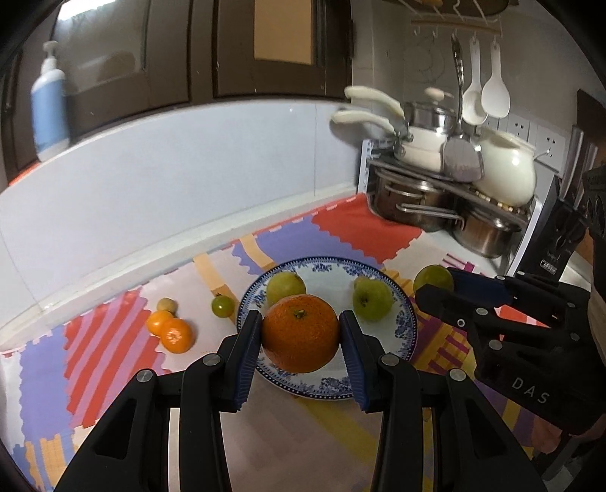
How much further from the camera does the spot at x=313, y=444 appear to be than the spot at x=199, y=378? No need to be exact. roughly 4 inches
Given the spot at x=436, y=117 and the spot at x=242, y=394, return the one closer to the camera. the spot at x=242, y=394
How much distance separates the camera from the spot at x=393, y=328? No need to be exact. roughly 10 inches
